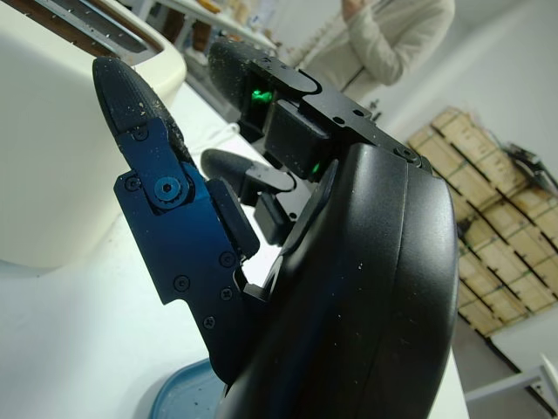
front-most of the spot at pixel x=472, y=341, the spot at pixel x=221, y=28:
the spot at pixel x=221, y=28
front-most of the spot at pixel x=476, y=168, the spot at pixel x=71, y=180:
the spot at pixel x=71, y=180
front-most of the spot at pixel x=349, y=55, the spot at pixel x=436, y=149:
the spot at pixel x=349, y=55
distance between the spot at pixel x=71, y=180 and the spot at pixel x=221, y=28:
1.4 m
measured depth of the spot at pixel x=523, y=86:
2.0 m
